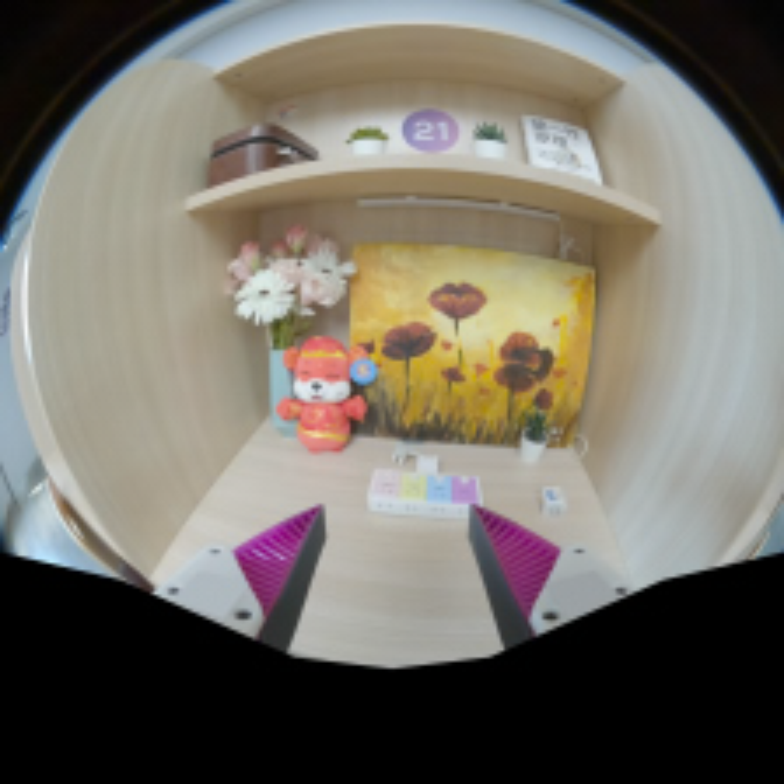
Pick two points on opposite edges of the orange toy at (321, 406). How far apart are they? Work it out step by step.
Actual size ≈ 22.0 cm
Opposite edges: (318, 450), (326, 338)
Apparent size = √((326 − 318)² + (450 − 338)²) = 112 px
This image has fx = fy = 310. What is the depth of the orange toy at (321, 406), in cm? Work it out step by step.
Distance from the camera = focal length × actual size ÷ apparent size = 310 × 22.0 ÷ 112 = 60.9 cm
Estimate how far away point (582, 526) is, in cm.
41.1
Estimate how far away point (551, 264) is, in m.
0.50
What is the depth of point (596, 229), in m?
0.46
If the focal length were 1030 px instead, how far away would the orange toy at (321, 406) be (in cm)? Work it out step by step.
Distance from the camera = focal length × actual size ÷ apparent size = 1030 × 22.0 ÷ 112 = 202.3 cm
